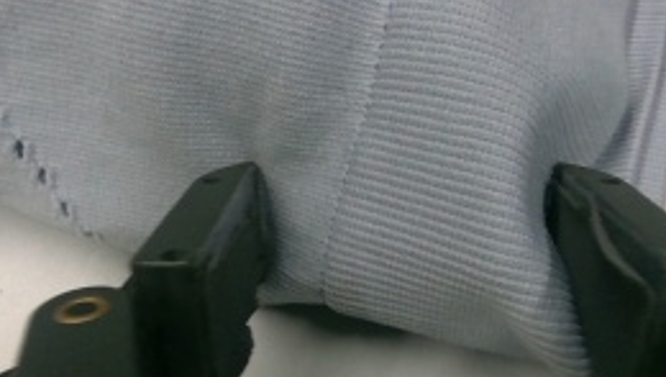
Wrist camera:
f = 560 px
Measured from the camera, the spot at 318,185 is ten centimetres away.
The distance separating the spot at 55,132 and the spot at 244,175 is roughly five centimetres.
As the crow flies, the spot at 231,209 to the spot at 295,57 is three centimetres.
The distance between the lens and the spot at 239,239 is nine centimetres.
The camera sees the spot at 244,175 at a depth of ten centimetres.
